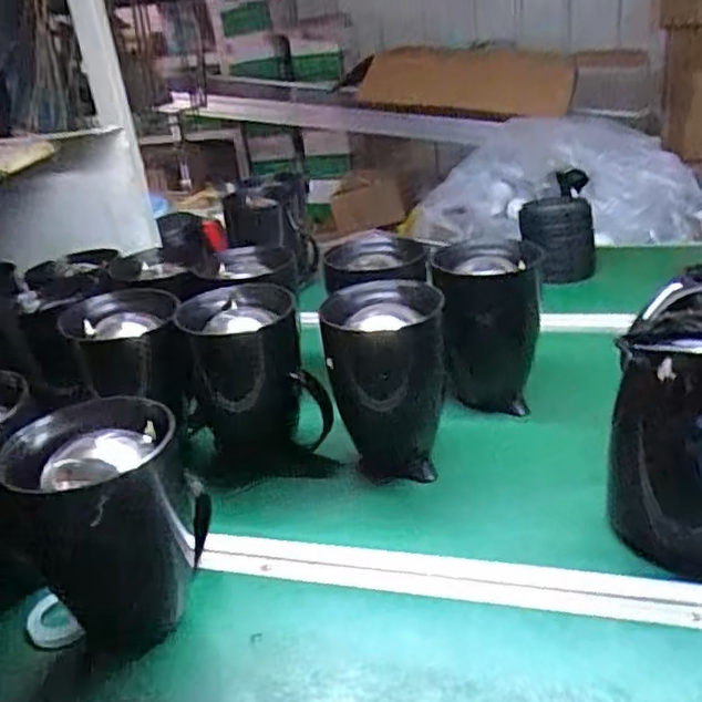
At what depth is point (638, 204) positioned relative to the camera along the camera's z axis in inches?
64.92

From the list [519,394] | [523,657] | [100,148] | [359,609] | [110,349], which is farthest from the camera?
[100,148]

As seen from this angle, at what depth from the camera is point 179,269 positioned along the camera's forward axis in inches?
34.99

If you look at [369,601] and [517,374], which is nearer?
[369,601]

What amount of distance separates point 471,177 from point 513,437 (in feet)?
4.720

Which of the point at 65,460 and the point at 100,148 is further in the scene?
the point at 100,148

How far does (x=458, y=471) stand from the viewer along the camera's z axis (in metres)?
0.749

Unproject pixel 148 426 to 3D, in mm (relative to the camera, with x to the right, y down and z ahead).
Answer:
(-165, 62, 559)

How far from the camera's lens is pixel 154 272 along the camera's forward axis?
2.990 ft

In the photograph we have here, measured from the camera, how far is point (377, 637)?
564mm

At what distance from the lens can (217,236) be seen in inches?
68.63

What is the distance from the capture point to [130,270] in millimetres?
920

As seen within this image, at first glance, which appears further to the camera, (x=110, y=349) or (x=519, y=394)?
(x=519, y=394)

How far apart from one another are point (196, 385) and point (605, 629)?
47.4 centimetres

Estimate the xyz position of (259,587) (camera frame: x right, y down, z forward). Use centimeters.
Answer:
(-8.4, 21.8, 62.8)

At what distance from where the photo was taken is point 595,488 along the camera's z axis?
699 mm

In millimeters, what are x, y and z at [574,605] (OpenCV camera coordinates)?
(188, 214, 574)

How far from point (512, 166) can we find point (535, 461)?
1556 mm

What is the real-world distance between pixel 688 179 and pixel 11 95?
1542mm

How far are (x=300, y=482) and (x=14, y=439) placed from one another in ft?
1.030

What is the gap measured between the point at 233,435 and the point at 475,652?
1.254ft

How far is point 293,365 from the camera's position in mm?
738

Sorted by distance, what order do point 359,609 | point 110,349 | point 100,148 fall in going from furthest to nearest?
point 100,148
point 110,349
point 359,609
